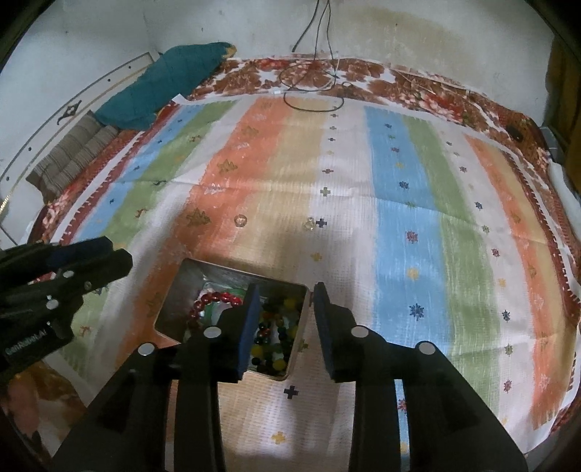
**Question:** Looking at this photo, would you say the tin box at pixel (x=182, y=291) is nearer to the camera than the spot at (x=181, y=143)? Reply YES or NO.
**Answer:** YES

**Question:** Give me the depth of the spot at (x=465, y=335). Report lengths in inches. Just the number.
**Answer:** 8.3

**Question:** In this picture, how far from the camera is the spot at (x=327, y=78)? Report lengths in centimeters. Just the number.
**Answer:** 64.7

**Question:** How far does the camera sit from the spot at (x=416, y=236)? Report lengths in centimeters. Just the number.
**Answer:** 30.0

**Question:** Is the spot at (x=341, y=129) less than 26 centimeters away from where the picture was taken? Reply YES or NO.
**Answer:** NO

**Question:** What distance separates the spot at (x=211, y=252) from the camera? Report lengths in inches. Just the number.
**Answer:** 12.0

